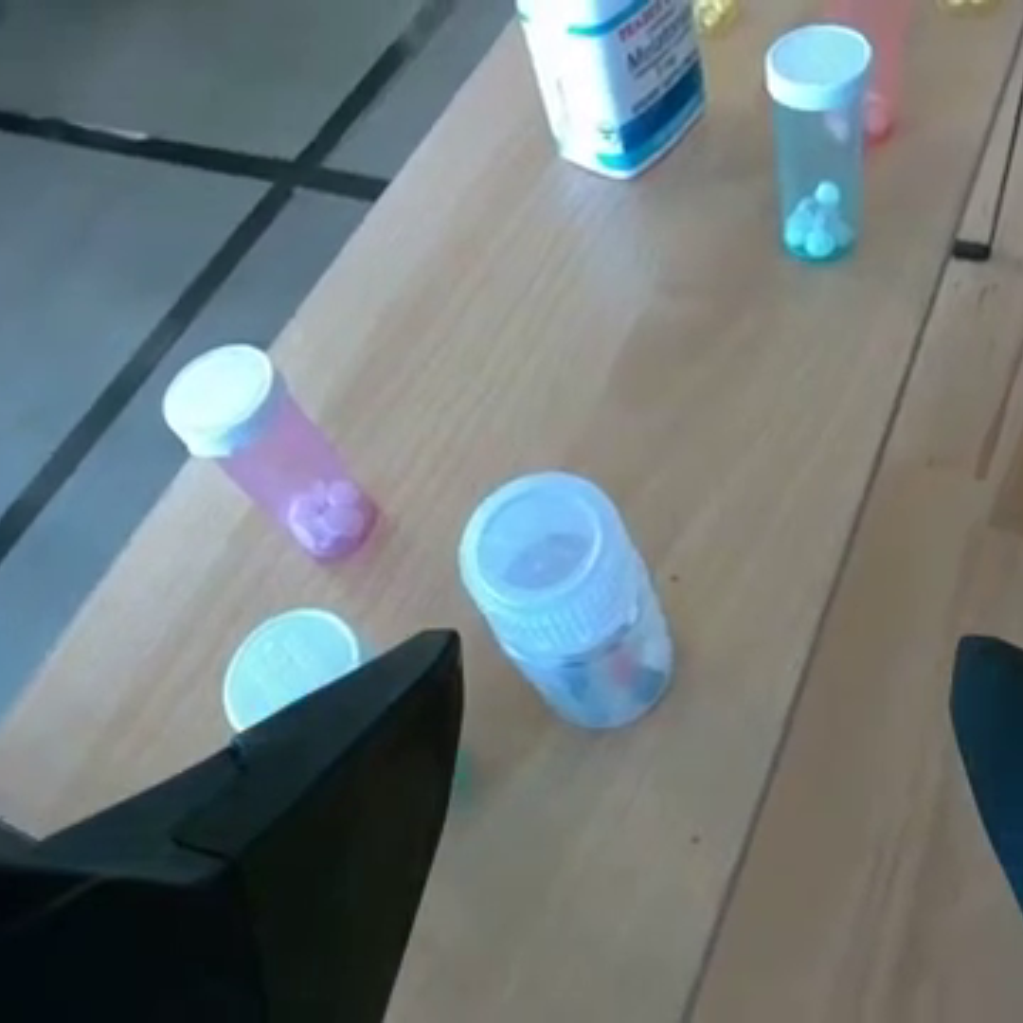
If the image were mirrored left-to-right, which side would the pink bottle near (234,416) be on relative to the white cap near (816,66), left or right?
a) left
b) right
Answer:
b)
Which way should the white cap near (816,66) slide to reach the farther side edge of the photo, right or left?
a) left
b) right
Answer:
a)
